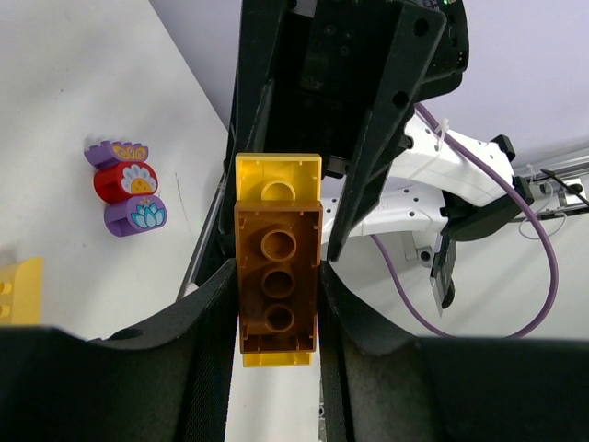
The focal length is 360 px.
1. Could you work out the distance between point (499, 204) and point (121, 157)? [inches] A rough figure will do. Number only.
17
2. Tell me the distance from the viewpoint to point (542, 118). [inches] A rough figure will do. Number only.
28
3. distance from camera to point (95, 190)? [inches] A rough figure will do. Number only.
15
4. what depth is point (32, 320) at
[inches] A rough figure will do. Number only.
10
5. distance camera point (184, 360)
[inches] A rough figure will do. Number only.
3
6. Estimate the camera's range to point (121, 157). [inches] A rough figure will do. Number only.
15
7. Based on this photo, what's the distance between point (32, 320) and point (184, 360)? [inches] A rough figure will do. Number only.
10
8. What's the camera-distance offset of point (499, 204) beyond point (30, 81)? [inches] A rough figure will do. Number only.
4
